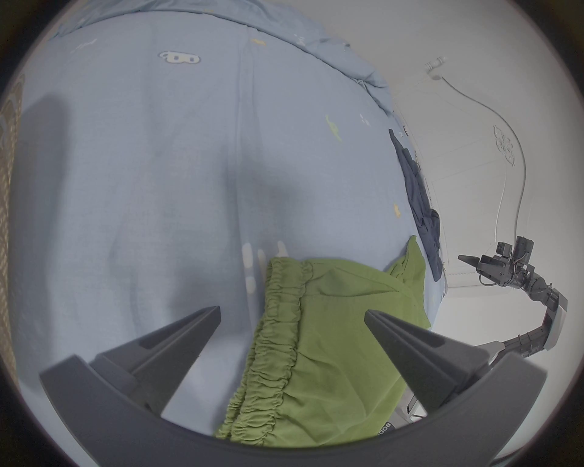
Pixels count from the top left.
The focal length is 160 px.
Q1. Tell me the distance from the viewpoint to point (298, 134).
[a] 0.165m
[b] 0.088m
A1. a

Q2. What's the range from the camera to point (237, 158)?
[a] 0.379m
[b] 0.210m
[c] 0.116m
A2. c

Q3. Measure point (198, 263) to point (342, 264), straight line.
[a] 0.065m
[b] 0.122m
[c] 0.228m
A3. b

Q4. Measure how far point (151, 271) and point (237, 158) are from each other.
[a] 0.335m
[b] 0.185m
[c] 0.102m
[d] 0.610m
A4. c

Q5. distance camera point (418, 241)
[a] 0.383m
[b] 0.766m
A5. a

